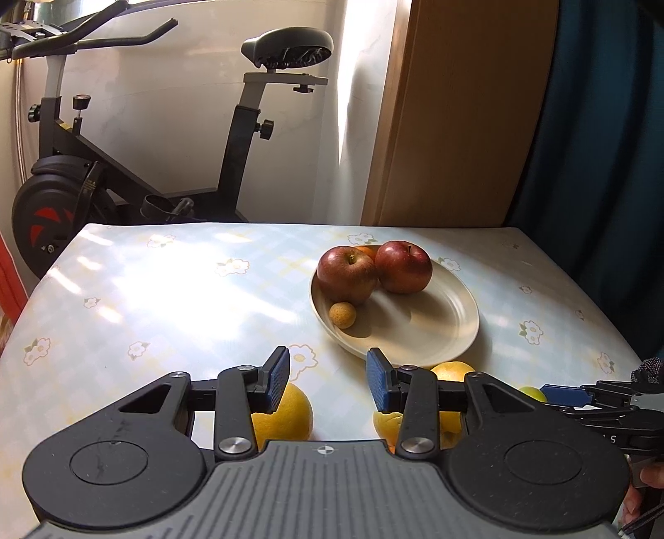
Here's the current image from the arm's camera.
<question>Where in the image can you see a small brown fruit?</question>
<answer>(342,315)</answer>
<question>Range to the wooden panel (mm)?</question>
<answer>437 mm</answer>
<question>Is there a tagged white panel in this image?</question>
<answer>No</answer>
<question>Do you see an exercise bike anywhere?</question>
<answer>Yes</answer>
